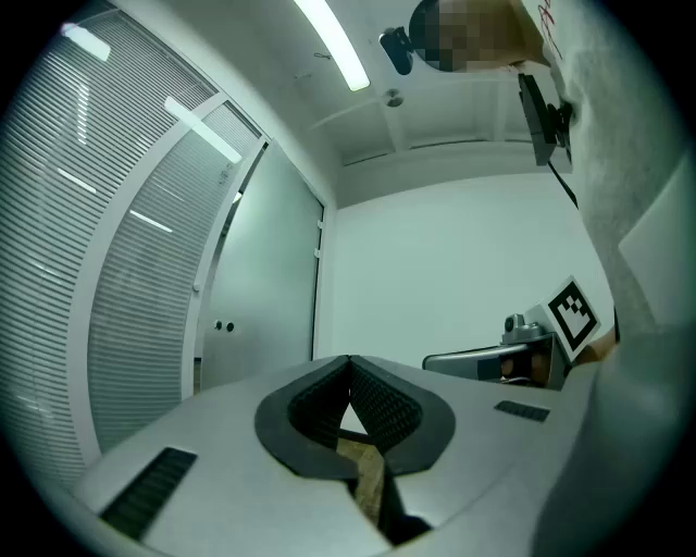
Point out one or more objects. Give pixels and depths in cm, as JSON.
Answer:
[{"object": "door", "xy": [262, 317], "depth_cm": 80.2}]

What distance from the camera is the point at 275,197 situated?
3.195 ft

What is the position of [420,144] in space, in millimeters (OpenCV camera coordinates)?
(1038, -1899, 1851)

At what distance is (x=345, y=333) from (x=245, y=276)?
37.31 inches

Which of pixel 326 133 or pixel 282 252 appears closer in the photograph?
pixel 282 252

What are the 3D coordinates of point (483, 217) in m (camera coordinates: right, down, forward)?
(1.224, -0.543, 1.184)

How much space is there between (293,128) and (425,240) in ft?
5.36

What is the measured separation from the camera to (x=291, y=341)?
989 millimetres

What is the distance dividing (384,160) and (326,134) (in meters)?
0.91

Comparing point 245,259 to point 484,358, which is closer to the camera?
point 484,358

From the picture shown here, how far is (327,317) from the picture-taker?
1.40 m

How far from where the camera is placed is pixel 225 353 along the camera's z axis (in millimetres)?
573

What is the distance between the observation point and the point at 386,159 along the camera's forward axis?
6.648 ft

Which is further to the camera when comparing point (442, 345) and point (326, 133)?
point (326, 133)

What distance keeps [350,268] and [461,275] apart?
968mm

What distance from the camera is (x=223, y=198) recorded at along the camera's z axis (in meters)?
0.67

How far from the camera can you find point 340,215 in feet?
6.03

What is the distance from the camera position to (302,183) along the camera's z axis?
129.1 cm
